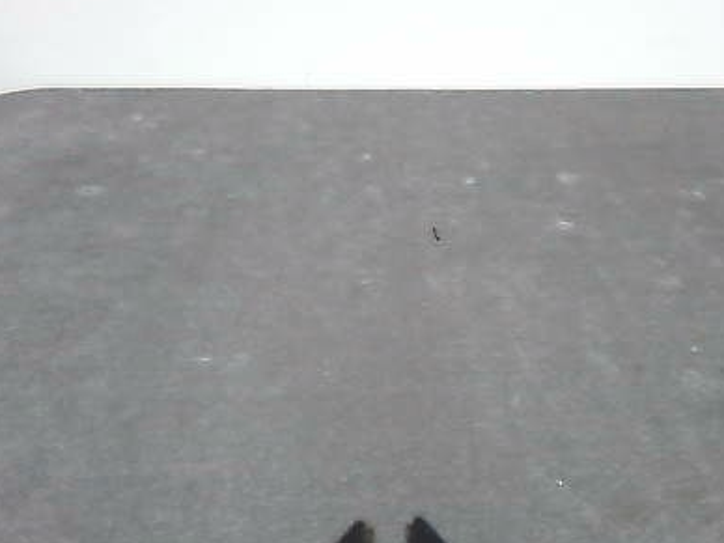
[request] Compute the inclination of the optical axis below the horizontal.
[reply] 28°.
